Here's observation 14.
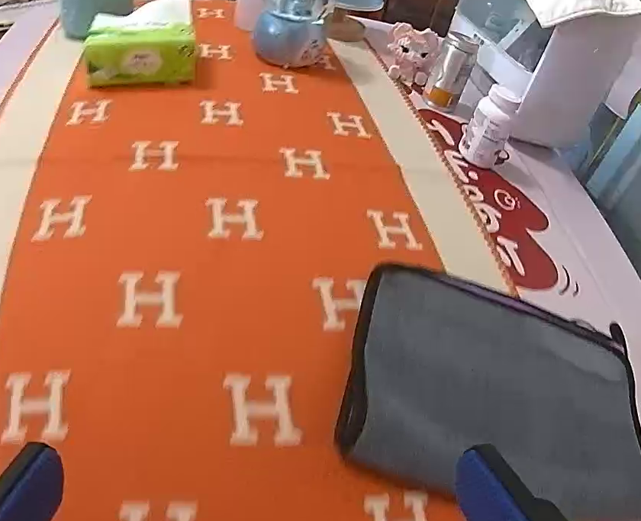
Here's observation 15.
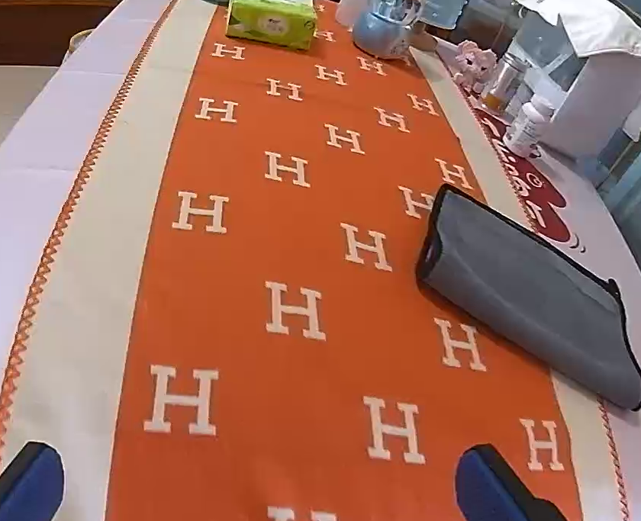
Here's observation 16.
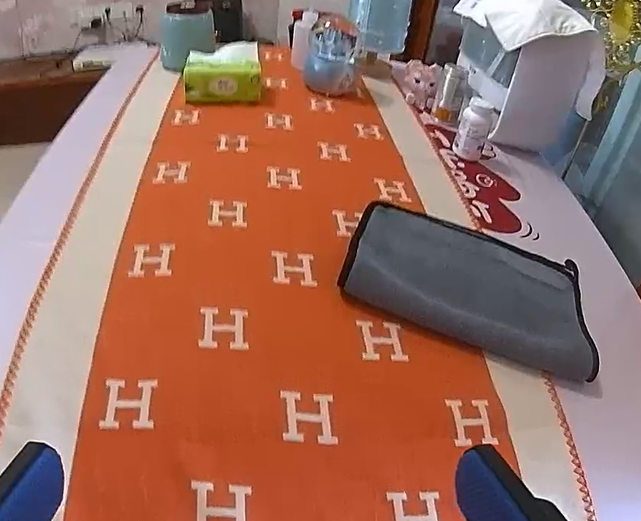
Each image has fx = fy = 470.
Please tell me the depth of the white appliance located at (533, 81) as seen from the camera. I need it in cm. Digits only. 73.2
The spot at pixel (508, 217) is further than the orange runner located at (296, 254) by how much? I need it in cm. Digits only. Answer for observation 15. 16.7
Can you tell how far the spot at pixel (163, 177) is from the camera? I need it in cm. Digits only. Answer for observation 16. 59.8
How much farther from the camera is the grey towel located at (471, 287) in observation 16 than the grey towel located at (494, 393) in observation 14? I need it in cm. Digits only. 17.5
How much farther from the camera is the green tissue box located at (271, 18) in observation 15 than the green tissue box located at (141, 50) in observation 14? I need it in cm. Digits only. 16.5
